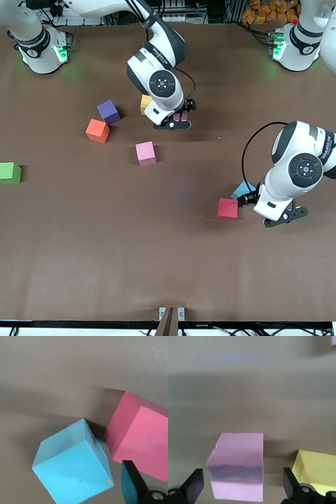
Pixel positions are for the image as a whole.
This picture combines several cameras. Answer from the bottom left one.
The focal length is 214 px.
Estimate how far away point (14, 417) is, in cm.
25.9
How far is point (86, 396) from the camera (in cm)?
25.1
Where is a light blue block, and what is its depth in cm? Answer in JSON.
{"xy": [71, 464], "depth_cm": 20.6}
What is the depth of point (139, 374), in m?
0.244
